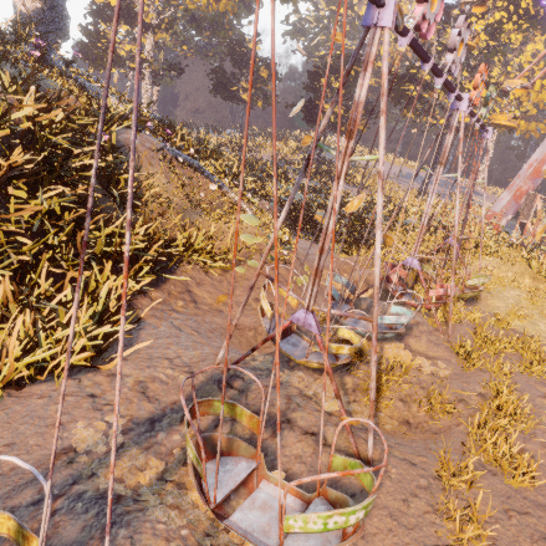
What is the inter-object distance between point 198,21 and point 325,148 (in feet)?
140

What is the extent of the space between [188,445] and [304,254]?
11590 mm

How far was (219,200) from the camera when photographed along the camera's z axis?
544 inches

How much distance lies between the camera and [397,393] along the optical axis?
843cm

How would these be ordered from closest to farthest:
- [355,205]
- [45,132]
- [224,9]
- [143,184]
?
[355,205]
[45,132]
[143,184]
[224,9]

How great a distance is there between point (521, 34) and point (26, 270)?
41.5 m

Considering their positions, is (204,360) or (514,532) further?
(204,360)

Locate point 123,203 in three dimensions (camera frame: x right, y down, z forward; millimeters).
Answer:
(-3919, -1889, 10622)

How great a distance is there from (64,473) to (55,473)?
0.31 ft

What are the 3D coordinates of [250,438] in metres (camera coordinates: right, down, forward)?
(-0.32, 2.50, 6.39)

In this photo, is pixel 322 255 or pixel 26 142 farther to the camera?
pixel 26 142

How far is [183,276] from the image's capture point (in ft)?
34.9

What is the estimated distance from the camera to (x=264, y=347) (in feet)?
32.6

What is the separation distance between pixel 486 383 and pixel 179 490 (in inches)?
254

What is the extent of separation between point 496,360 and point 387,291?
5.40 meters

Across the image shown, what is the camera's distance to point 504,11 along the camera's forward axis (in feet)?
96.2

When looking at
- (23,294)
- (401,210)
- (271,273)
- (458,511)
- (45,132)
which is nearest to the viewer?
(458,511)

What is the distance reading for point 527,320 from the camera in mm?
13506

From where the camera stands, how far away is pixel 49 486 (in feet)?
10.5

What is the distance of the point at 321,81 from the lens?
125 ft

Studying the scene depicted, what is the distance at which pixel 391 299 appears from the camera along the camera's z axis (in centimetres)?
1442

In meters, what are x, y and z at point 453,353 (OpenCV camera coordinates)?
(4.68, 2.04, 10.28)
